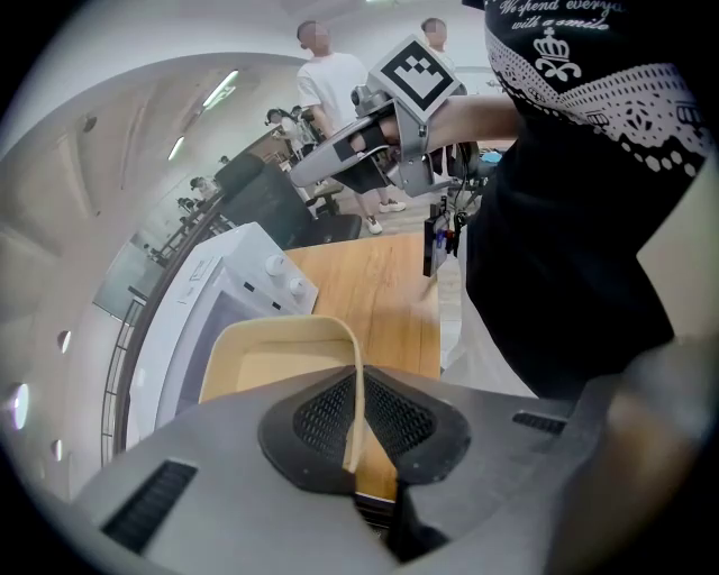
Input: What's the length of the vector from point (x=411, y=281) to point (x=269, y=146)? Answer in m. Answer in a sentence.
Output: The 3D distance between point (x=411, y=281) and point (x=269, y=146) comes to 4.288 m.
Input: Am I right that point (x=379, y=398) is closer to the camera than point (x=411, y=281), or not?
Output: Yes
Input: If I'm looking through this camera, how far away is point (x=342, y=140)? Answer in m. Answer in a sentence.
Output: The picture puts point (x=342, y=140) at a depth of 0.129 m.
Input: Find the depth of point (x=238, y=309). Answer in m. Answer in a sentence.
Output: The distance from the camera to point (x=238, y=309) is 0.290 m.
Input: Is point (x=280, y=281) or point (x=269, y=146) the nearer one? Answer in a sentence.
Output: In this photo, of point (x=280, y=281) and point (x=269, y=146), the one closer to the camera is point (x=280, y=281).
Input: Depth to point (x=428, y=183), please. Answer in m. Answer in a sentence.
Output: Relative to the camera, point (x=428, y=183) sits at a depth of 0.175 m.
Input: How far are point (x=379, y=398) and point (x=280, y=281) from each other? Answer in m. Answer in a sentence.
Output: As the crow flies, point (x=379, y=398) to point (x=280, y=281) is 0.295 m.
